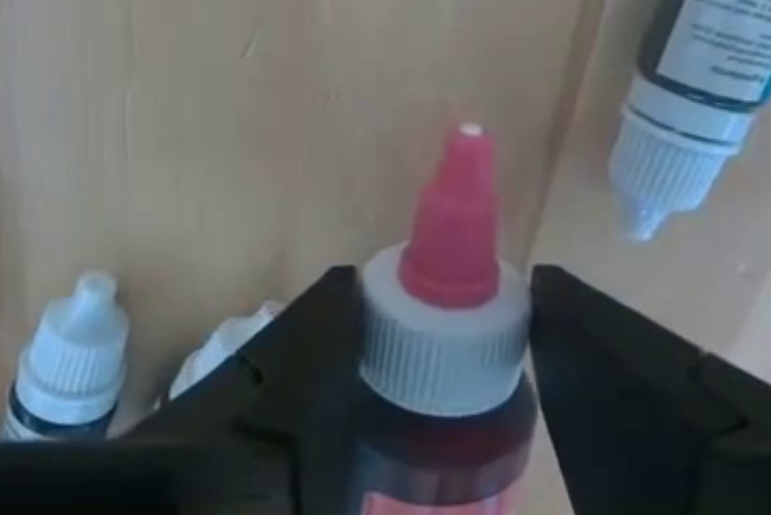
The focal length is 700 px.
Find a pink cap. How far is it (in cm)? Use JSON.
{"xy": [449, 266], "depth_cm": 9.4}
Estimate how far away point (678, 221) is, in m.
0.121
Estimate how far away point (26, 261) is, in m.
0.126
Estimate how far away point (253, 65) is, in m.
0.110
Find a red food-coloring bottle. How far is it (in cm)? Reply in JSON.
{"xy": [445, 413], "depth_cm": 9.4}
